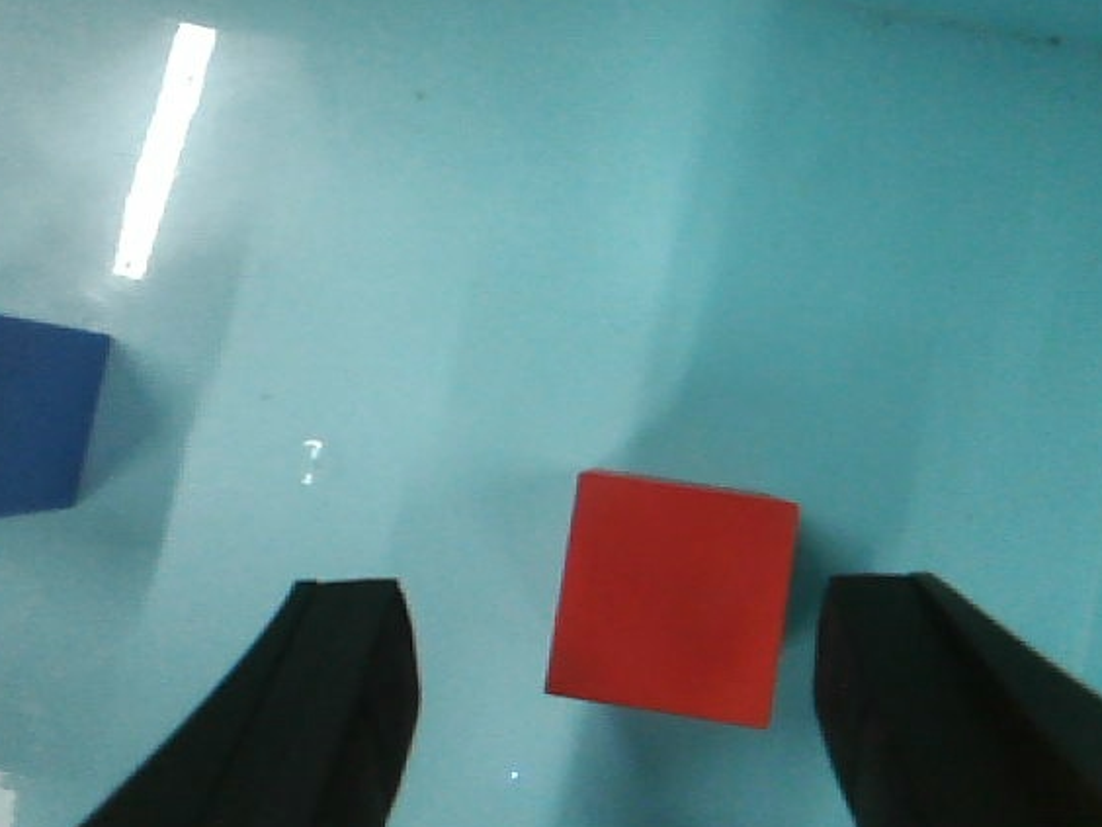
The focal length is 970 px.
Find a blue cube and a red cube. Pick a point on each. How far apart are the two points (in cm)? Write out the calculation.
Blue cube: at (32, 411), depth ≈ 17.6 cm
Red cube: at (673, 599), depth ≈ 15.8 cm
Offset across the image ≈ 11.8 cm
Depth offset = 17.6 − 15.8 = 1.8 cm
Distance = √(offset across the image² + depth offset²) = √(11.8² + 1.8²) = 11.9 cm
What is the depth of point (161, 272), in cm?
20.1
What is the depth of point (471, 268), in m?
0.199
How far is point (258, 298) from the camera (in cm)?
20.0
